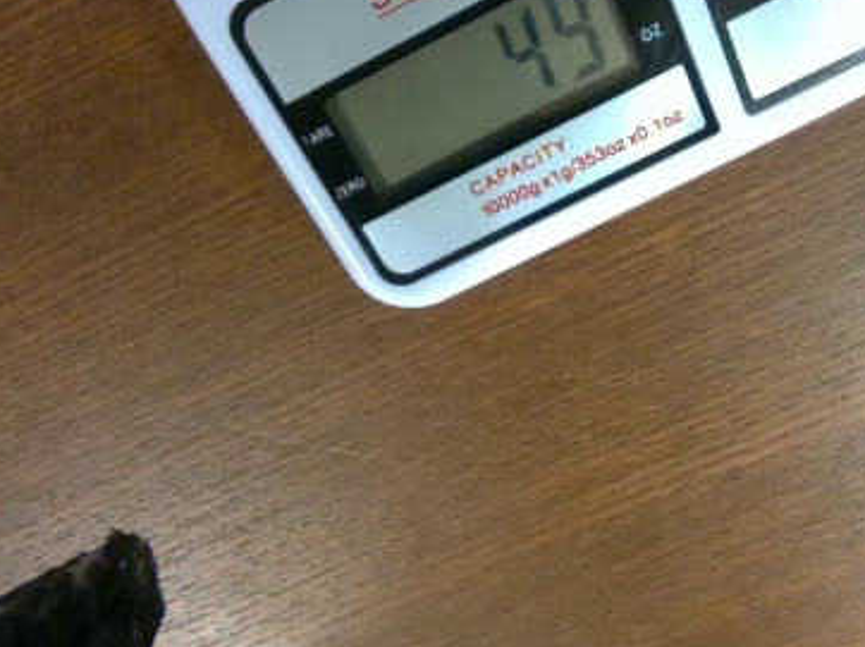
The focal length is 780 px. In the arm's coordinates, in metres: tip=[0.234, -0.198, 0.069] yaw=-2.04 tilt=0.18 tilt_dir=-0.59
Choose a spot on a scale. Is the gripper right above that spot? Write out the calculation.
Scale: at (505, 53)
Spot straight below the gripper: (527, 372)
Error right in the image ≈ -0.005 m
Error up in the image ≈ 0.066 m
Image right, in the arm's axes = (cos(yaw), sin(yaw)) = (cos(-2.04), sin(-2.04)) = (-0.452, -0.892)
Image up, in the arm's axes = (-sin(yaw), cos(yaw)) = (0.892, -0.452)
Move = error right · image right + error up · image up = -0.005 · (-0.452, -0.892) + 0.066 · (0.892, -0.452) = (0.061, -0.025) m
Goal = tip + move = (0.234, -0.198) + (0.061, -0.025) = (0.295, -0.223) m
Length of the move = √(0.061² + (-0.025)²) = 0.066 m
Lined up (within 0.02 m)? 0.066 ≥ 0.02, so no
